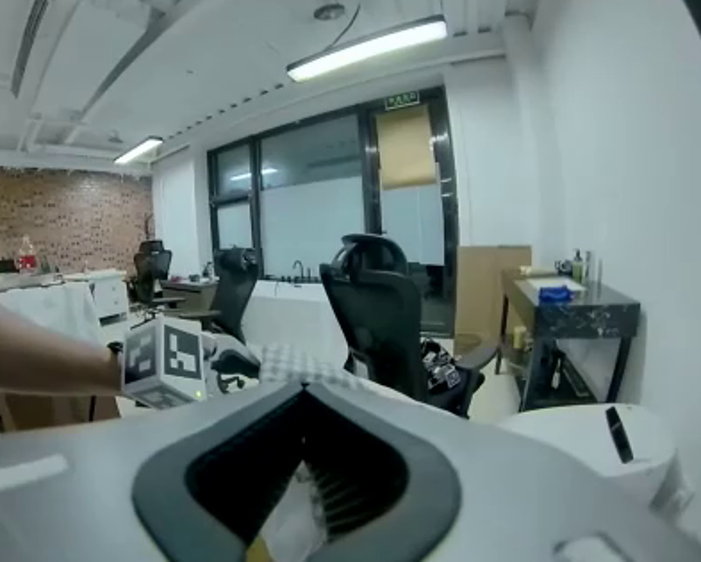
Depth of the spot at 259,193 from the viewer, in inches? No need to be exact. roughly 138 inches
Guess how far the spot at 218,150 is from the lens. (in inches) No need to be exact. roughly 143 inches
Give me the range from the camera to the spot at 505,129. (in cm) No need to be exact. roughly 203 centimetres
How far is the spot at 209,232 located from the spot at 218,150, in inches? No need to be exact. roughly 53 inches
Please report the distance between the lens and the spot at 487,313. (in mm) roughly 2366 millimetres
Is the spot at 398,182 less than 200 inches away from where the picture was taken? yep
